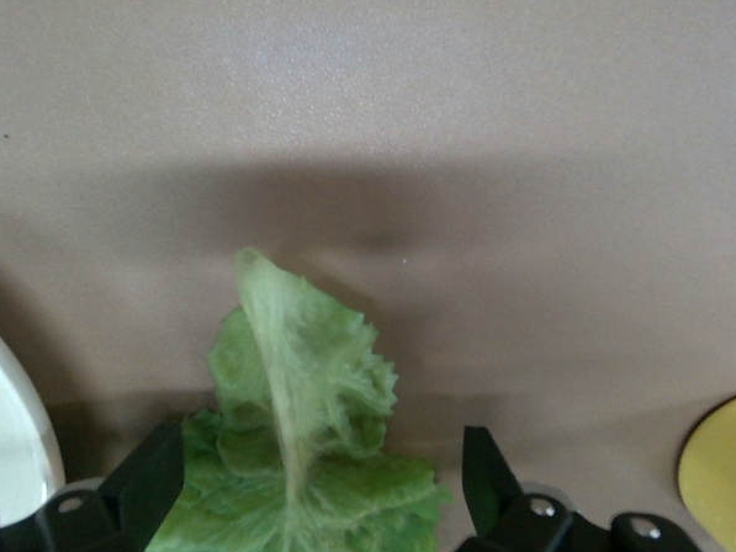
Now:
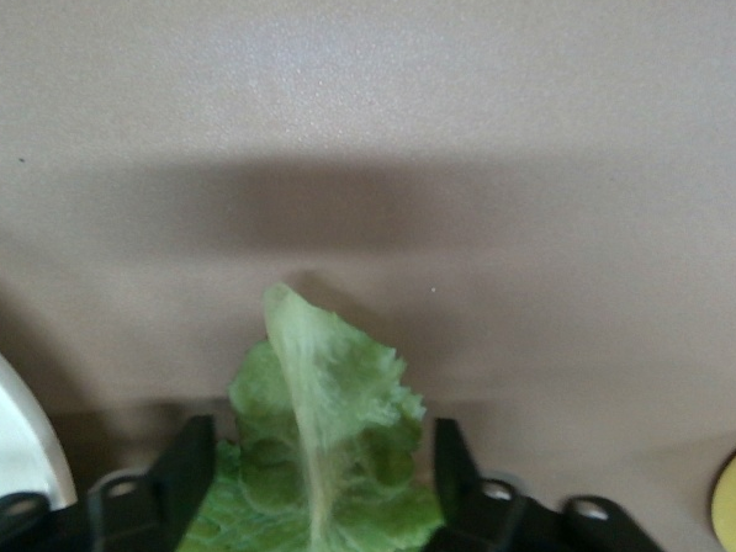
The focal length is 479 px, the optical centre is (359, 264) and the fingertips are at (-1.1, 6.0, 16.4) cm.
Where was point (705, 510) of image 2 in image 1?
[672, 475]
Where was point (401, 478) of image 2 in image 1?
[374, 443]
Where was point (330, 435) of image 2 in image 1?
[301, 397]
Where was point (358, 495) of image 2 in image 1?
[331, 459]
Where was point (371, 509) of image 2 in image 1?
[345, 472]
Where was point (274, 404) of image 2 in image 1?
[249, 370]
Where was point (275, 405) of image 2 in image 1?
[251, 371]
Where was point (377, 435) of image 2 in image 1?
[351, 400]
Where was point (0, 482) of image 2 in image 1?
out of view
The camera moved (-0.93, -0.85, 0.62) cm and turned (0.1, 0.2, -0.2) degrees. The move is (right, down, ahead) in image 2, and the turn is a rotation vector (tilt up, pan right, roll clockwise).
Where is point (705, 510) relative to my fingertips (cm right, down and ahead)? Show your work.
Same point in image 1: (672, 475)
Lens distortion: small
Without the rotation = (672, 475) rotated by (-0.1, -0.2, 0.2) degrees = (669, 477)
Parallax in x = 669 - 705 = -36 px
Pixels from centre = 669 - 359 = 310 px
Depth = (focal length × move right - pixels from centre × move ahead) / parallax = (479 × (-0.93) - 310 × 0.62) / (-36) = (-445.47 - 192.2) / (-36) = -637.67 / (-36) = 17.7 cm
Right of the camera ≈ 13.0 cm
Down from the camera ≈ 9.2 cm
From the fingertips = (right, down, depth) - fingertips = (13.0, 9.2, 17.7) - (-1.1, 6.0, 16.4) = (14.1, 3.2, 1.3) cm
Is that point where the fingertips would close? no
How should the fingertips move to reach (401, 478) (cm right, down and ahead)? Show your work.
Same point in image 1: (374, 443)
Lens distortion: small
Without the rotation = (374, 443) rotated by (-0.1, -0.2, 0.2) degrees = (372, 444)
Parallax in y = 444 - 478 = -34 px
Pixels from centre = 444 - 264 = 180 px
Depth = (focal length × move down - pixels from centre × move ahead) / parallax = (479 × (-0.85) - 180 × 0.62) / (-34) = (-407.15 - 111.6) / (-34) = -518.75 / (-34) = 15.3 cm
Right of the camera = (x - centre x) × depth / focal length = (401 - 359) × 15.3 / 479 = 1.3 cm
Down from the camera = (y - centre y) × depth / focal length = (478 - 264) × 15.3 / 479 = 6.8 cm
From the fingertips = (right, down, depth) - fingertips = (1.3, 6.8, 15.3) - (-1.1, 6.0, 16.4) = (2.4, 0.8, -1.1) cm
Is that point where the fingertips would close? maybe
